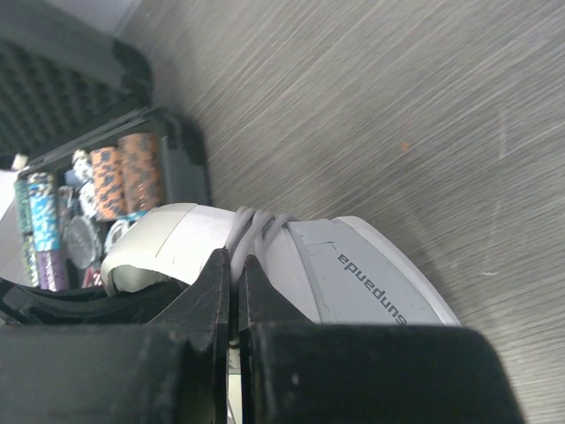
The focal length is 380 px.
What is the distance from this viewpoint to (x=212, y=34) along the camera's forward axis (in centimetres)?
34.3

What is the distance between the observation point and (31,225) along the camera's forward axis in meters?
0.458

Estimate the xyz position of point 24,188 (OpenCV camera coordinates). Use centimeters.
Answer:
(-33.2, -3.0, 45.8)

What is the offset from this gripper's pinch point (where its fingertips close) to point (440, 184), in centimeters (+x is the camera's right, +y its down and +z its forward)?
(11.6, -3.7, 10.0)

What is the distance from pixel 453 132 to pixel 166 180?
8.46 inches

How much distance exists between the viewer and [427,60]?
0.247 meters

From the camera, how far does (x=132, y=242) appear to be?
0.186m

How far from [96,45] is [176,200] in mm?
131

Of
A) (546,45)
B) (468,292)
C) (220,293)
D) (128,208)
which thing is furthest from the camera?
(128,208)

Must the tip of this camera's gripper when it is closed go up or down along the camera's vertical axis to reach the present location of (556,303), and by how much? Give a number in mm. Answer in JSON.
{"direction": "down", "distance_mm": 30}

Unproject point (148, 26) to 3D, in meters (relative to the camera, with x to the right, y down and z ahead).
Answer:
(-0.141, -0.196, 0.391)

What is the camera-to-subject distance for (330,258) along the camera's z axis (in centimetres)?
16.1

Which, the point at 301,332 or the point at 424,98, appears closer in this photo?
the point at 301,332

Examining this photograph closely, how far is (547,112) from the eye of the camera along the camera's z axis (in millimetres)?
217

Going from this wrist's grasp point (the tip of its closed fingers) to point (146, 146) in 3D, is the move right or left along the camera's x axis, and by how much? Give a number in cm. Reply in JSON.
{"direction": "left", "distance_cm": 9.9}

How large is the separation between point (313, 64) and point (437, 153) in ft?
0.367

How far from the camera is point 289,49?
301 millimetres

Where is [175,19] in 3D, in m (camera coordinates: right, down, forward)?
(-0.106, -0.190, 0.369)

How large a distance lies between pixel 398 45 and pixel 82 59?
0.710 ft

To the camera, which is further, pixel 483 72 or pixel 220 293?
pixel 483 72

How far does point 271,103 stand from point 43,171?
1.056 ft

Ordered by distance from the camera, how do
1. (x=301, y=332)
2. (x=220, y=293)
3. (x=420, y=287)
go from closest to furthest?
1. (x=301, y=332)
2. (x=220, y=293)
3. (x=420, y=287)

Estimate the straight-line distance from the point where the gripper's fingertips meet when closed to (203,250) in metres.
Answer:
0.021

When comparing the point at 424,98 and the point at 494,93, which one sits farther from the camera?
the point at 424,98

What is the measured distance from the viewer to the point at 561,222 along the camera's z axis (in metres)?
0.218

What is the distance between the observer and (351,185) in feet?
0.922

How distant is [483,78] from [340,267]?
0.501 ft
